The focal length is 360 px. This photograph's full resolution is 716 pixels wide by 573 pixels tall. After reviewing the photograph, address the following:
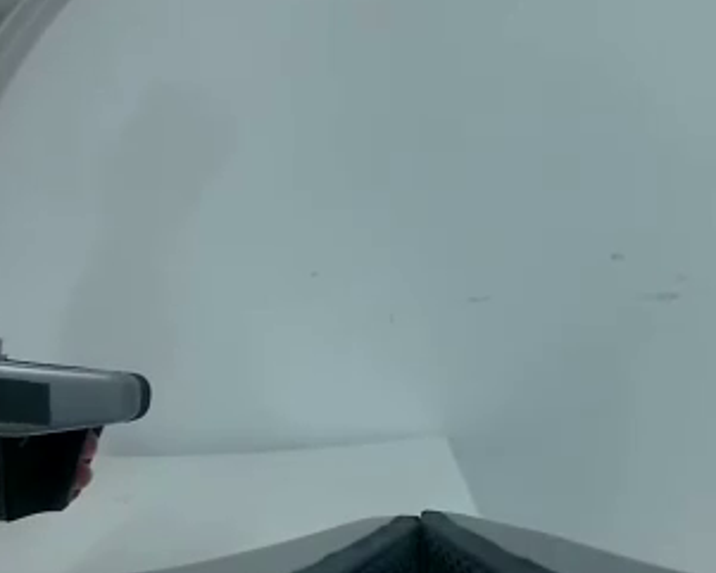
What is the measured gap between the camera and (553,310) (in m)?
0.59

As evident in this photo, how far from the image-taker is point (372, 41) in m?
0.63

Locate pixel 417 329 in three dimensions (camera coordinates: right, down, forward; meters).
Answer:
(0.105, 0.075, 0.630)

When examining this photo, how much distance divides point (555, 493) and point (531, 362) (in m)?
0.30

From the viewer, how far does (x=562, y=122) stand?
1.914 feet

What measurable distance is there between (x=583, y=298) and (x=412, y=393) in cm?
37.0

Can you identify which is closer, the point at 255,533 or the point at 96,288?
the point at 255,533

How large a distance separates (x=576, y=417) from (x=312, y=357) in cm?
52.8

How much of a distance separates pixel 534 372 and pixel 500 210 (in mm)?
306

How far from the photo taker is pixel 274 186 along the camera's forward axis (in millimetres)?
659

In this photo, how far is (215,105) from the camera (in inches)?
26.46

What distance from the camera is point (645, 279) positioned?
1.851 feet

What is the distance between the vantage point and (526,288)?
23.64 inches

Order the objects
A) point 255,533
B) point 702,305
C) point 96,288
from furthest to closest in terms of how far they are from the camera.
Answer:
point 96,288 > point 702,305 > point 255,533

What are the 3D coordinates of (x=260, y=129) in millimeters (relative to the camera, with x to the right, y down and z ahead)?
(-184, -291, 660)

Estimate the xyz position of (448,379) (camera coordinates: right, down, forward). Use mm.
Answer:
(162, 168, 623)

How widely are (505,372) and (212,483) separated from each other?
552 millimetres

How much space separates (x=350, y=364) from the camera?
0.65 meters

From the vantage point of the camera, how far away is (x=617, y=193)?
571 millimetres

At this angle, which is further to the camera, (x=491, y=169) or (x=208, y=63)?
(x=208, y=63)

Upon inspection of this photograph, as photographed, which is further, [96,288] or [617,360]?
[96,288]

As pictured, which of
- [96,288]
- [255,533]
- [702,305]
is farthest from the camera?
[96,288]

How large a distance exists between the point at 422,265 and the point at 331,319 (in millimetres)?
188
